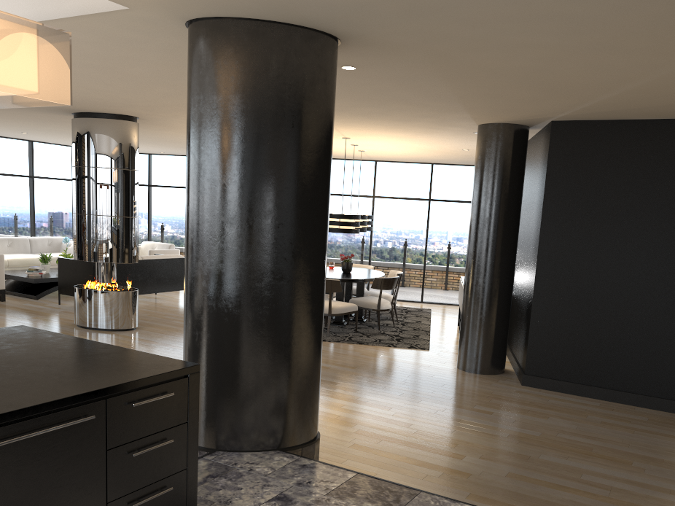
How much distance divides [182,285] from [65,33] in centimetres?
928

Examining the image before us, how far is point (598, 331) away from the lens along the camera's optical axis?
634cm

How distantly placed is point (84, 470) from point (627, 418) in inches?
200

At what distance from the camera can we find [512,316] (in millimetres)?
8213

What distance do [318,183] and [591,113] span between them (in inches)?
130

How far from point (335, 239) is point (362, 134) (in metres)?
4.54

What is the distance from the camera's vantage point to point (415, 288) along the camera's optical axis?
12.9 m

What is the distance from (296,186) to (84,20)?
1.58 meters

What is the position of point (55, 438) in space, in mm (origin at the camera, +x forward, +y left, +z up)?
(2059, 916, -602)

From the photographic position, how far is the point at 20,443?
195cm

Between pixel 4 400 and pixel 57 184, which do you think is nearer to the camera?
pixel 4 400

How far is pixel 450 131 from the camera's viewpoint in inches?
311

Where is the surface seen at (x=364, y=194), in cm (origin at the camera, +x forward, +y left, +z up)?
(1294, -53, 115)

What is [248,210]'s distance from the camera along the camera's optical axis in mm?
3790

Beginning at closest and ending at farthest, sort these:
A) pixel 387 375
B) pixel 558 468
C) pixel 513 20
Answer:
pixel 513 20, pixel 558 468, pixel 387 375

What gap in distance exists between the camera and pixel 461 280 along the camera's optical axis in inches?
401

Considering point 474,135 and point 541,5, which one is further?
point 474,135

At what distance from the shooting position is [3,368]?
94.4 inches

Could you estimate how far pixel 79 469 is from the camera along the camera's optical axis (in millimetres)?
2144

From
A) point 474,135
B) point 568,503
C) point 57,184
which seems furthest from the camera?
point 57,184

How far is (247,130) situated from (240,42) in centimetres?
47

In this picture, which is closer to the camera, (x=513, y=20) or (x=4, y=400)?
(x=4, y=400)

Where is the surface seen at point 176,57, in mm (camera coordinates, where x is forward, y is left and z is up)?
(4833, 1154, 1392)
